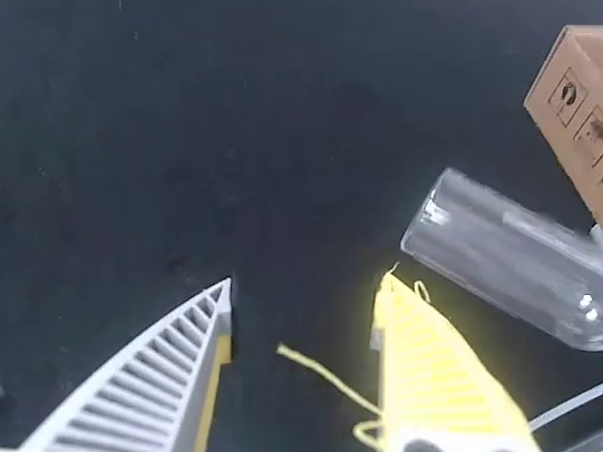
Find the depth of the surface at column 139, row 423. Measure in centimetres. approximately 8.6 centimetres
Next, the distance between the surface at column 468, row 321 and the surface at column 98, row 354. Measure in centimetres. approximately 16.2 centimetres
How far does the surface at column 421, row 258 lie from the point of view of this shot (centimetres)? approximately 24.7 centimetres
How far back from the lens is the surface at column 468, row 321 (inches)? approximately 9.3 inches
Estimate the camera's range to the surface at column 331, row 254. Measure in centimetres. approximately 24.9 centimetres
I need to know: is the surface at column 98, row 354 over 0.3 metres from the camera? no
